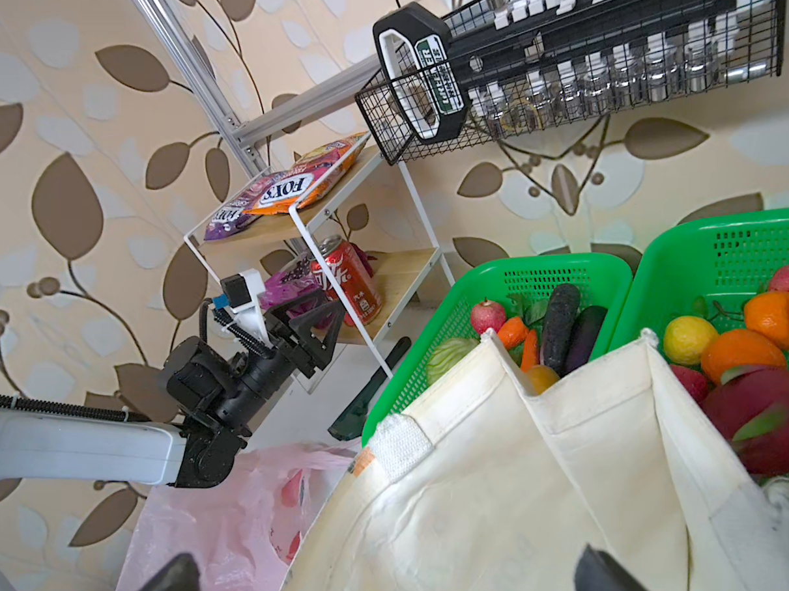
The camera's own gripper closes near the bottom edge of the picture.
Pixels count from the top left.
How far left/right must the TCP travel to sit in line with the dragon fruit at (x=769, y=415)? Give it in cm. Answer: Right by 31.0 cm.
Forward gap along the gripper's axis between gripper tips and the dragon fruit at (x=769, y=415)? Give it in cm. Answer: 22.2 cm.
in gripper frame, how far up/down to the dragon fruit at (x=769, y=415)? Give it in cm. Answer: Down by 13.1 cm.
